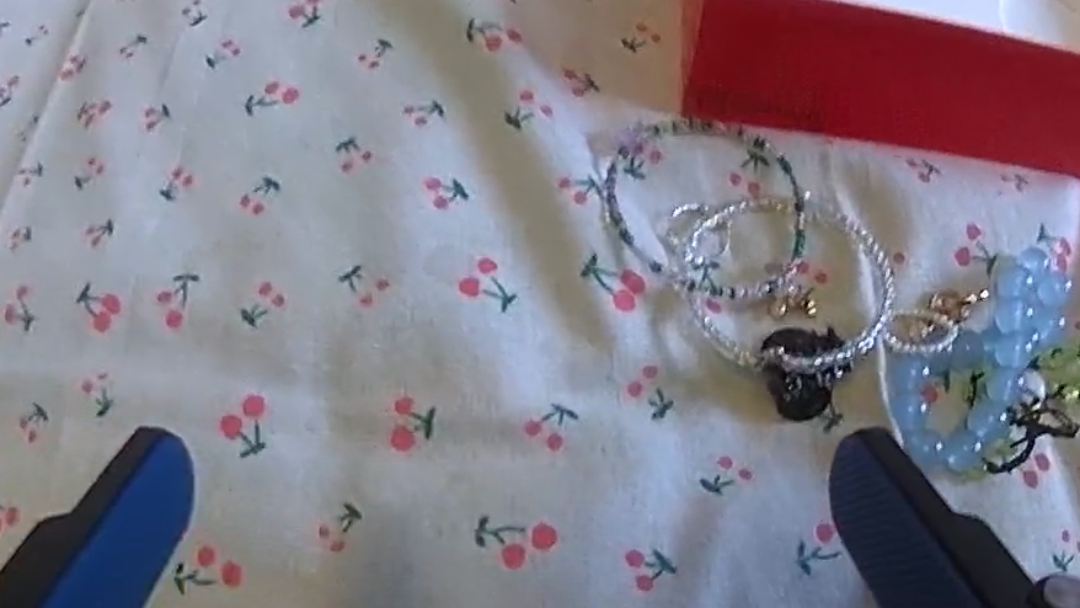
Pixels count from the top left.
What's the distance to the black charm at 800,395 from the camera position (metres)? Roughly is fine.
Approximately 0.18 m
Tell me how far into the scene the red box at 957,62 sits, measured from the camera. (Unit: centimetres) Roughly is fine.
Approximately 19 cm
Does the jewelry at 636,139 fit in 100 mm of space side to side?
Yep
